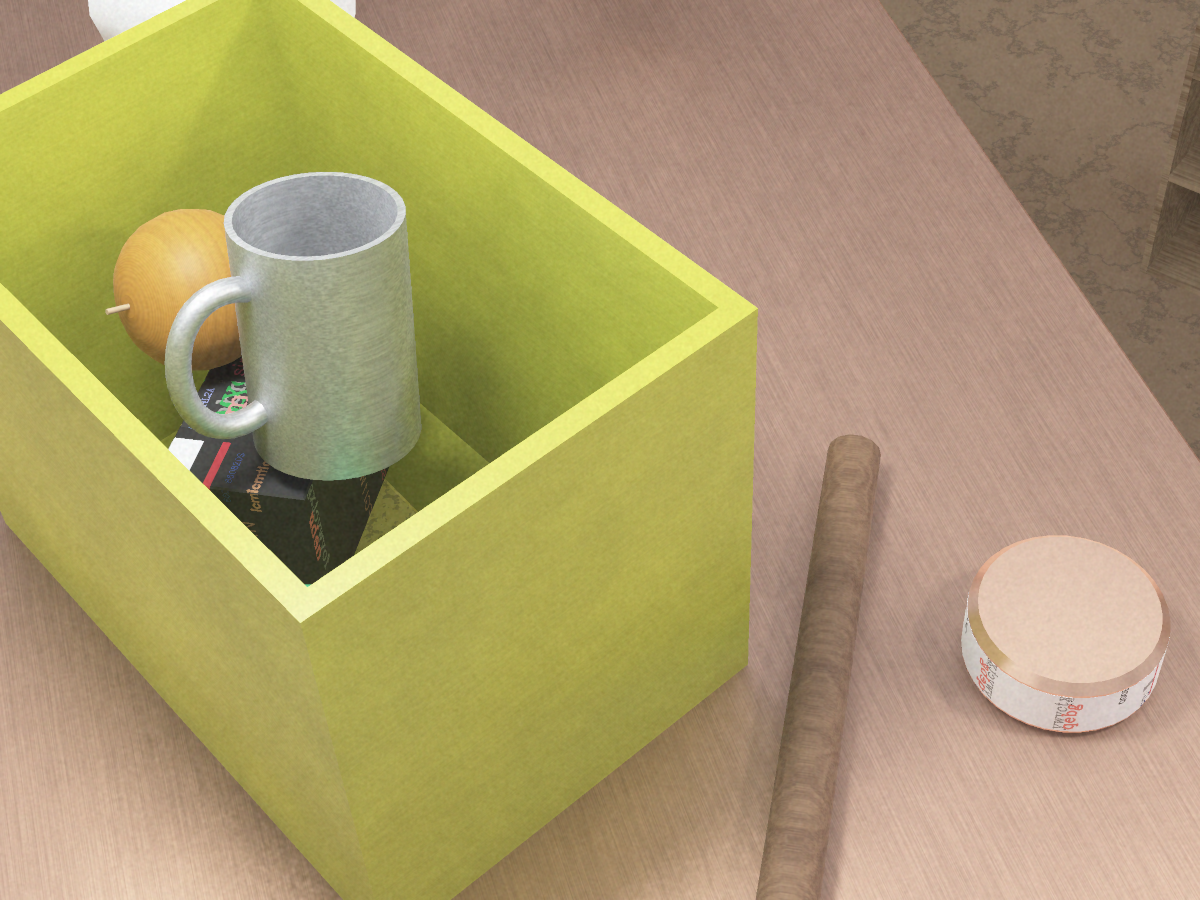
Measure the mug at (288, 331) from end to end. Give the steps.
True span ≈ 11.8 cm
Edge pixels: (277, 178), (299, 477)
Apparent span = sqrt((299 - 277)^2 + (477 - 178)^2) = 300 px
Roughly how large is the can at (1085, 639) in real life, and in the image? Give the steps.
True span ≈ 8.3 cm
Edge pixels: (967, 604), (1161, 662)
Apparent span = sqrt((1161 - 967)^2 + (662 - 604)^2) = 202 px
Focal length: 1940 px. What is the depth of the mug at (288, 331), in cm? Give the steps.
Distance = focal length * true span / apparent span = 1940 * 11.8 / 300 = 76.3 cm
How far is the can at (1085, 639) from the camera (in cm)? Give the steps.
Distance = focal length * true span / apparent span = 1940 * 8.3 / 202 = 79.7 cm
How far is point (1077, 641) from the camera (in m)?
0.81
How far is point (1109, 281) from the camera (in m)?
2.15
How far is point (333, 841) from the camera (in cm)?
73.9
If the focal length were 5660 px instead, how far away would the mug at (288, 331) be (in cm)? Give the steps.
Distance = focal length * true span / apparent span = 5660 * 11.8 / 300 = 222.6 cm
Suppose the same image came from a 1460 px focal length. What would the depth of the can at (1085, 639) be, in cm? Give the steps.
Distance = focal length * true span / apparent span = 1460 * 8.3 / 202 = 60.0 cm
